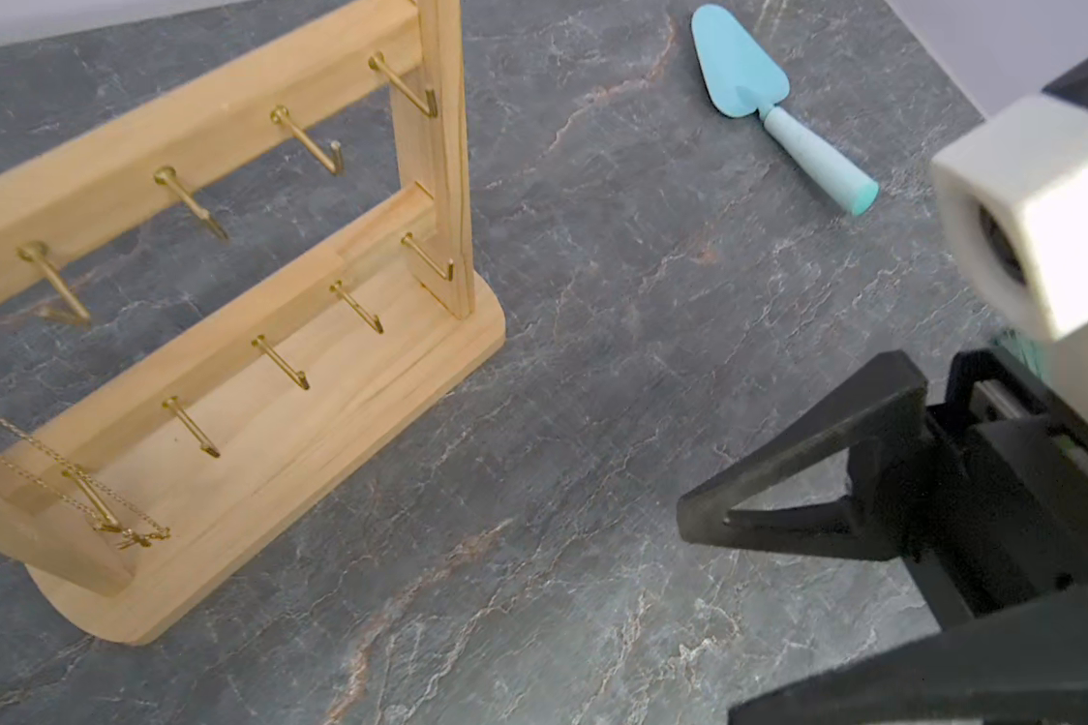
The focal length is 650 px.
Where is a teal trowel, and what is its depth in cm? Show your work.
Position in the image: (743, 75)
Opposite edges: (692, 25), (860, 213)
Span in the image = √((860 - 692)² + (213 - 25)²) = 252 px
Actual span ≈ 19.5 cm
Depth = focal length × actual span / span in the image = 650 × 19.5 / 252 = 50.3 cm
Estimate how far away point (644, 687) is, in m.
0.34
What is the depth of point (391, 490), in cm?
35.1
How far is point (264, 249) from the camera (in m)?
0.39
